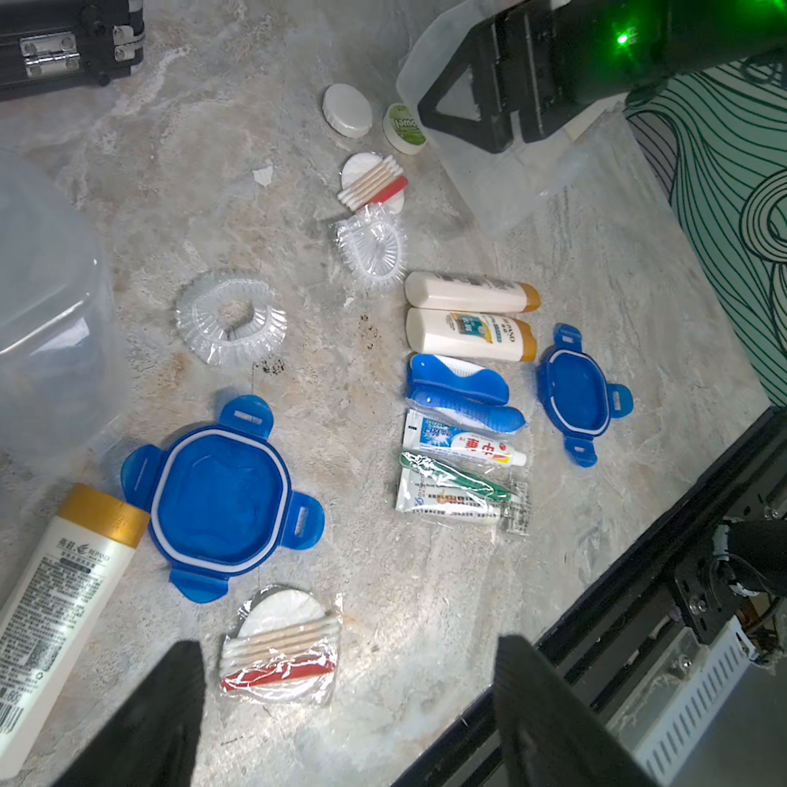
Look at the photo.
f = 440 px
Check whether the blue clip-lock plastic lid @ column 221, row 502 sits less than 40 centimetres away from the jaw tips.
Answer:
yes
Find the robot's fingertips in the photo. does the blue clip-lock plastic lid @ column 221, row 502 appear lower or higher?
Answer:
higher
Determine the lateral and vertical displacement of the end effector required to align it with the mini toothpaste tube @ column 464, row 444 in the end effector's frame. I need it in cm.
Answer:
right: 9.4 centimetres; down: 10.3 centimetres
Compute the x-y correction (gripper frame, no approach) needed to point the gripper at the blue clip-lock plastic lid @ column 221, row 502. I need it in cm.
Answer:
left: 7.7 centimetres; down: 8.5 centimetres
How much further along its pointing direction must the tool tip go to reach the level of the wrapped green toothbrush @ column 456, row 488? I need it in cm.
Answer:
roughly 21.7 centimetres
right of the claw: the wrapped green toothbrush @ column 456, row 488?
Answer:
yes
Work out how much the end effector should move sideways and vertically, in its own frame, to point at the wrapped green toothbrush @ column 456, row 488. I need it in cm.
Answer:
right: 8.5 centimetres; down: 12.5 centimetres
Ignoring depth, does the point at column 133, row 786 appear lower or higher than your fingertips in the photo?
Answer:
lower
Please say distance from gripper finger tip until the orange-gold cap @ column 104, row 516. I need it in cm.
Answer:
roughly 18.1 centimetres
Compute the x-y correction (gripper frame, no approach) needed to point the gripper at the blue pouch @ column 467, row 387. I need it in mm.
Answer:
right: 98 millimetres; down: 67 millimetres
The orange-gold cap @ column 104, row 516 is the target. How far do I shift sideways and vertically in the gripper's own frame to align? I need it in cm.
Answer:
left: 12.5 centimetres; down: 6.3 centimetres
